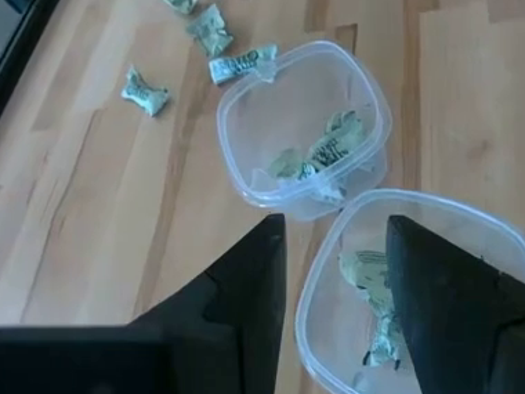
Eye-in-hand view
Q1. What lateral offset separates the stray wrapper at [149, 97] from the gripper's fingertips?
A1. left: 0.127 meters

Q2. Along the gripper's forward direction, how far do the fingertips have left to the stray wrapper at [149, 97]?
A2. ~0.250 meters

